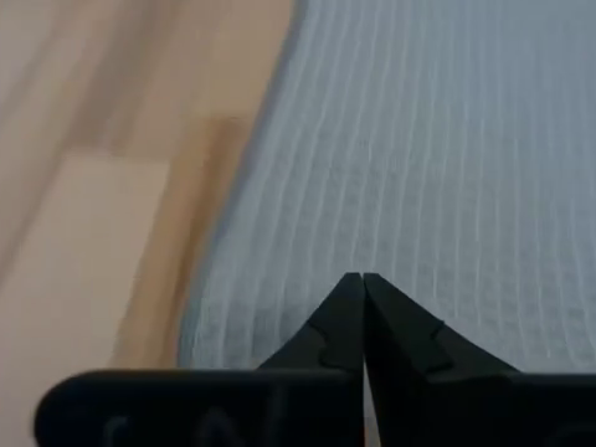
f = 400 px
Query: need distance pixel <401, 340> to pixel <576, 45>
Report lengths in cm. No need to be exact. Write numbers in words.
Result: Twenty-one centimetres.
Query: distance from camera to pixel <581, 322>? Report lengths in cm. No need to be exact. Write numbers in words.
Result: Thirteen centimetres.
Query: At what distance from the camera does pixel <401, 340> appear? Report lengths in cm. No need to be exact. Write numbers in words.
Result: Seven centimetres.
Query: Compare the depth of pixel <412, 355> and pixel <576, 45>; which is closer to the camera?
Result: Pixel <412, 355>.
Query: Pick the nearer of pixel <404, 196> and pixel <4, 83>.
Result: Pixel <404, 196>.
Query: How far does pixel <80, 170> lie from the point of view of this shot? Report lengths in cm. No need to be exact. Write numbers in words.
Result: Sixteen centimetres.
